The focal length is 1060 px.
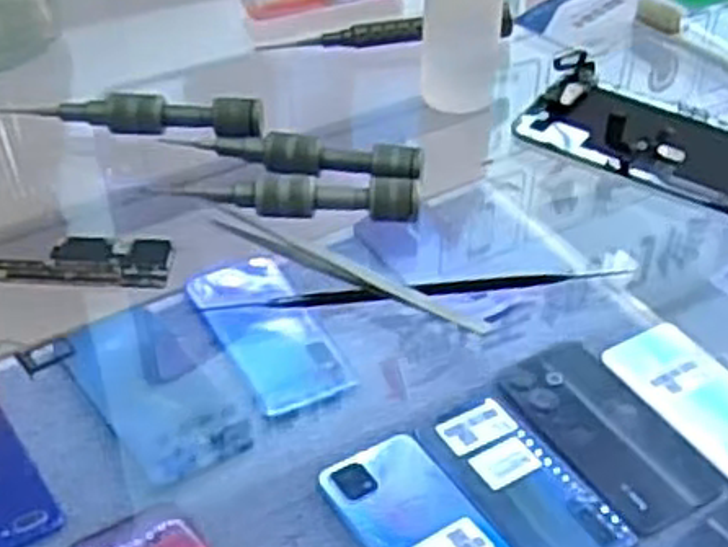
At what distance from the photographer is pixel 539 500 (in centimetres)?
65.9

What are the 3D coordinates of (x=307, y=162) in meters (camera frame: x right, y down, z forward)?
(-0.023, -0.046, 0.456)

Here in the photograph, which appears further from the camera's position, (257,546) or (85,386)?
(85,386)

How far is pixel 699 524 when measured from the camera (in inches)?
25.45

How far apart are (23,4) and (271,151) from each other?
159mm

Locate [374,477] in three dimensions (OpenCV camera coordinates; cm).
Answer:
(0.7, 13.1, 67.2)

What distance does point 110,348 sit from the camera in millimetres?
762

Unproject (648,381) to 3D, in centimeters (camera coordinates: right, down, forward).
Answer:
(20.2, 7.6, 73.2)

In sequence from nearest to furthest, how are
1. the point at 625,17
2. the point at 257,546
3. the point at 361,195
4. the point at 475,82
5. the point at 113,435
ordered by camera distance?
the point at 361,195 → the point at 475,82 → the point at 625,17 → the point at 257,546 → the point at 113,435

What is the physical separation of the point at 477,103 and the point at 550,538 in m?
0.29

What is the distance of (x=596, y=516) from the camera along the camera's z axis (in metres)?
0.65

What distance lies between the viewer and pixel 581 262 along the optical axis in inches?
32.90

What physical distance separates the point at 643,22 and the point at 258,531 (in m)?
0.37

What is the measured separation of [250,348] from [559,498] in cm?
24.8

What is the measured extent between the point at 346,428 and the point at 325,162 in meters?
0.30

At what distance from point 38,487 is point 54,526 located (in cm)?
3.4

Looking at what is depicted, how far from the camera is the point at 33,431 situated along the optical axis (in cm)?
70.7

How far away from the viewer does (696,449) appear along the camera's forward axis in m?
0.69

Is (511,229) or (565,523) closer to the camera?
(565,523)

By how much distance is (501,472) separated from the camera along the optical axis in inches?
26.52

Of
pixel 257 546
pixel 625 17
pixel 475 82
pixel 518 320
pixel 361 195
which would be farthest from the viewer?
pixel 518 320

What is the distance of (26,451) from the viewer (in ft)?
2.27
